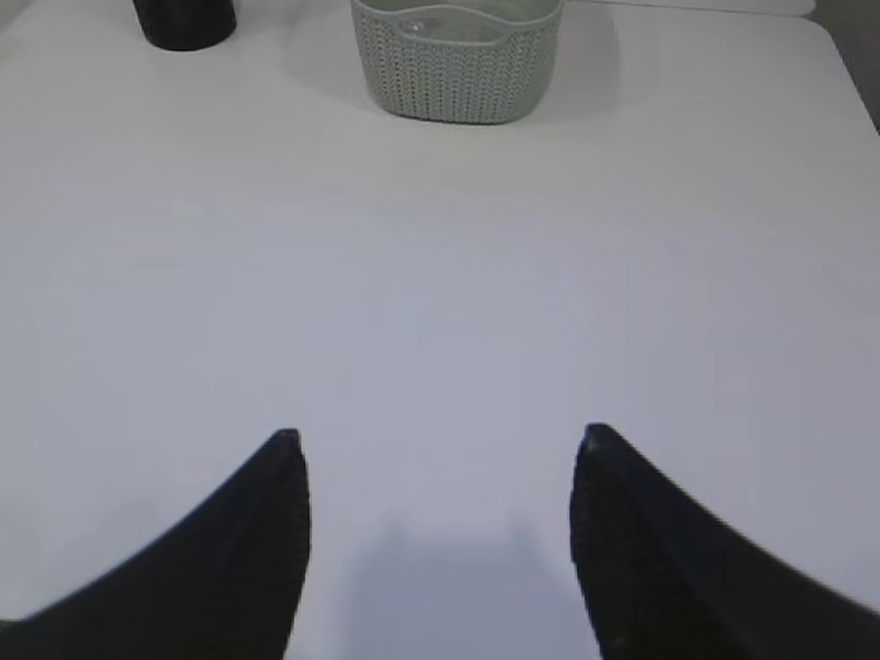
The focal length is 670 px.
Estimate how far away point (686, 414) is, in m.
0.375
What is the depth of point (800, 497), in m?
0.348
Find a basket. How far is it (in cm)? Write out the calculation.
Location: (454, 70)
Opposite edges: (362, 62), (553, 62)
Span in pixels = 553 - 362 = 191 px
Actual span: about 14.0 cm
Depth = focal length * actual span / span in pixels = 670 * 14.0 / 191 = 49.1 cm
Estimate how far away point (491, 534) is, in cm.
33.2
